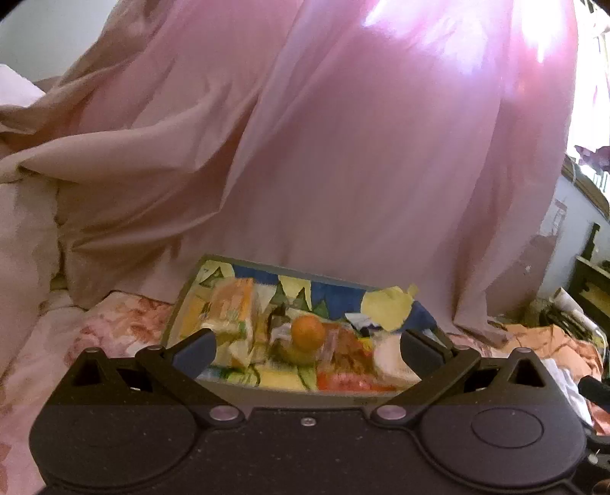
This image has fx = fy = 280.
Which is the more faraway one, the orange at x=307, y=331 or the spot at pixel x=381, y=92?
1. the orange at x=307, y=331 2. the spot at pixel x=381, y=92
Answer: 2
Please compare the yellow-orange packet at x=231, y=309 and the spot at pixel x=100, y=205 and say which is nearer to the camera.
1. the spot at pixel x=100, y=205 2. the yellow-orange packet at x=231, y=309
Answer: 2
Depth comparison between the spot at pixel x=190, y=358 and the spot at pixel x=465, y=175: which is farther?
1. the spot at pixel x=190, y=358 2. the spot at pixel x=465, y=175
Answer: 2
Relative to the camera, is the spot at pixel x=537, y=270 nearer than the spot at pixel x=170, y=59?
1. Yes 2. No
Answer: 2
Quick sanity check: the spot at pixel x=237, y=273 more than 20 cm out from the camera?
1. Yes 2. No
Answer: 1
Estimate the true distance between the spot at pixel x=381, y=92 and the yellow-orange packet at x=231, y=309.
1. 64.6 cm 2. 44.8 cm
Answer: 2
